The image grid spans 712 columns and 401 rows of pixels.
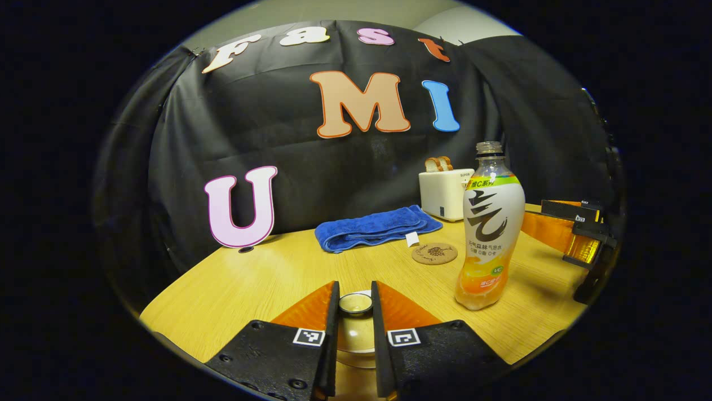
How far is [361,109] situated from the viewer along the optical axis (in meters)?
0.615

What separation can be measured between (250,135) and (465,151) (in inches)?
40.19

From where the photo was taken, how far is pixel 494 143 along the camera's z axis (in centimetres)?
12.9

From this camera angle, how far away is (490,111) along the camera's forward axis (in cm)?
80.1

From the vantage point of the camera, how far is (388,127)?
26.23 inches

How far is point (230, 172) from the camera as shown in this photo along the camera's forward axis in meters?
0.602

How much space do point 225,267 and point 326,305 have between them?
41.7 cm

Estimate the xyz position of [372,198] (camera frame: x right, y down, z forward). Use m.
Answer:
(0.066, -0.010, 0.726)

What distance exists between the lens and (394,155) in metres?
0.711

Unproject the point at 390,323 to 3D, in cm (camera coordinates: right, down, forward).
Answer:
(2.1, 8.3, 8.3)

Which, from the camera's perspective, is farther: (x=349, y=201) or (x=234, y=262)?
(x=349, y=201)

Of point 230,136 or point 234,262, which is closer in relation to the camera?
point 234,262

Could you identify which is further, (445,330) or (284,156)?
(284,156)

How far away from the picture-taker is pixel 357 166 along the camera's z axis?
0.685m

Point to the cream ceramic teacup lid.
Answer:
(352,339)

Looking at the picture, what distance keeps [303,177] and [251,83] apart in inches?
21.71

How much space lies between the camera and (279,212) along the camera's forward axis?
66.1 cm

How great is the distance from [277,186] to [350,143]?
336 millimetres
